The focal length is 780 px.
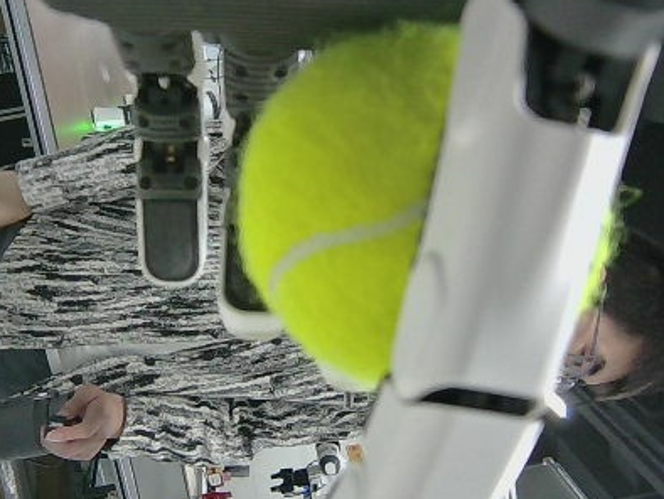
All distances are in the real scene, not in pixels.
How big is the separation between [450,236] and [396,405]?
0.02 m

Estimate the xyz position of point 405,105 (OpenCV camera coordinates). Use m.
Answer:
(0.009, -0.018, 0.100)

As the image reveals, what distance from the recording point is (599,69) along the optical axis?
77 mm

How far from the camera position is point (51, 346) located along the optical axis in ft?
3.89

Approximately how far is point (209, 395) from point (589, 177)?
115.2cm

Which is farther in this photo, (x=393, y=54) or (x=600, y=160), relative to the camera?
(x=393, y=54)

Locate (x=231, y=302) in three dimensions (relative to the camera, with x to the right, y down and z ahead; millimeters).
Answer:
(-27, 14, 211)

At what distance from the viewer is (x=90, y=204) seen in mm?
1234

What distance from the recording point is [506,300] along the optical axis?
82mm

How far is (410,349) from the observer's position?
88mm

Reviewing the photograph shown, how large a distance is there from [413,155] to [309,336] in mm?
31

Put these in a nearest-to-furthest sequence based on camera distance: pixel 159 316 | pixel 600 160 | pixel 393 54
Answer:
1. pixel 600 160
2. pixel 393 54
3. pixel 159 316

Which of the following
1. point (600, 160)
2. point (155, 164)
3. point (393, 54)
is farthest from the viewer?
point (155, 164)

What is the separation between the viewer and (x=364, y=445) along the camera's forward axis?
0.10 metres

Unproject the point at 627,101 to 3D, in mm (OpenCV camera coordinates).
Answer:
(29, -14, 79)

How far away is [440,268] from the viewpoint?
0.276 feet

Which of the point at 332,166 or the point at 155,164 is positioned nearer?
the point at 332,166

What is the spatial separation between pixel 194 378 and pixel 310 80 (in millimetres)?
1117

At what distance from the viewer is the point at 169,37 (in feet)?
0.46

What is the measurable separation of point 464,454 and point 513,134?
0.04 meters

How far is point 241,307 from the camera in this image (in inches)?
8.33

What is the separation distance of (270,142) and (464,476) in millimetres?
50
